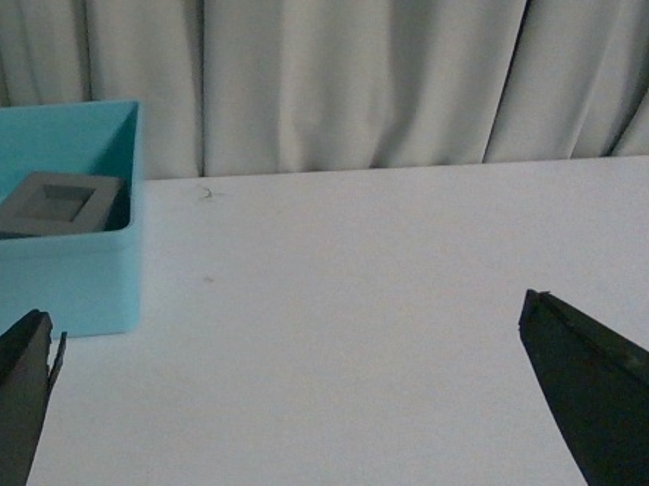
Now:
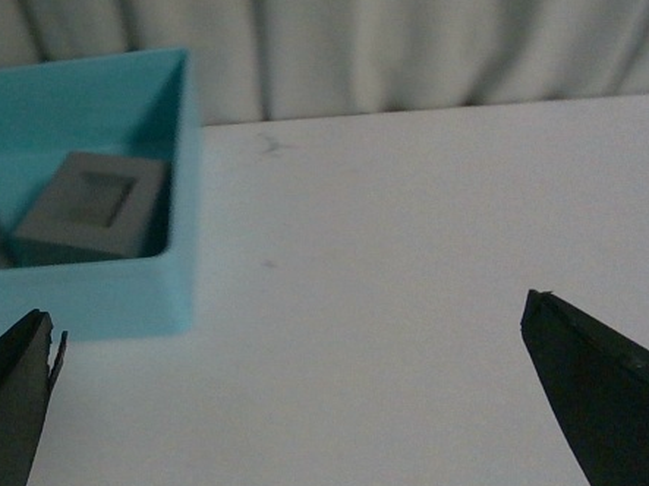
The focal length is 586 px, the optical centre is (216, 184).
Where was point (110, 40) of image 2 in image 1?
[71, 92]
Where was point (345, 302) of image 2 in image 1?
[278, 305]
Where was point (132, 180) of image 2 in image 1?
[91, 191]
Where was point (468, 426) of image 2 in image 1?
[390, 393]
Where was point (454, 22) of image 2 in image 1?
[360, 95]
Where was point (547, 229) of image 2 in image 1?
[444, 250]
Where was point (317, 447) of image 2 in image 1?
[258, 415]
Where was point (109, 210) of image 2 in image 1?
[69, 212]
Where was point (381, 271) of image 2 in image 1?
[309, 282]
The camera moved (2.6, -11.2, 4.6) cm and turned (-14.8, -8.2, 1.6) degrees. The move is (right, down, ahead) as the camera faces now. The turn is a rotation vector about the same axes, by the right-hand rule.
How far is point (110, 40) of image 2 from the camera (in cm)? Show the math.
Same point in image 1: (71, 92)
Lens distortion: small
With the camera's turn undone = (71, 92) rotated by (14.8, 8.2, -1.6) degrees = (146, -66)
Parallax in y = -66 - 40 = -106 px
Pixels from centre = -66 - 184 = -250 px
Depth = (focal length * move down - pixels from centre * move ahead) / parallax = (586 * (-11.2) - (-250) * 4.6) / (-106) = (-6563.2 - (-1150)) / (-106) = -5413.2 / (-106) = 51.1 cm
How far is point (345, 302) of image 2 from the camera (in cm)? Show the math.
Same point in image 1: (278, 305)
Lens distortion: small
With the camera's turn undone = (278, 305) rotated by (14.8, 8.2, -1.6) degrees = (364, 150)
Parallax in y = 150 - 302 = -152 px
Pixels from centre = 150 - 184 = -34 px
Depth = (focal length * move down - pixels from centre * move ahead) / parallax = (586 * (-11.2) - (-34) * 4.6) / (-152) = (-6563.2 - (-156.4)) / (-152) = -6406.8 / (-152) = 42.1 cm
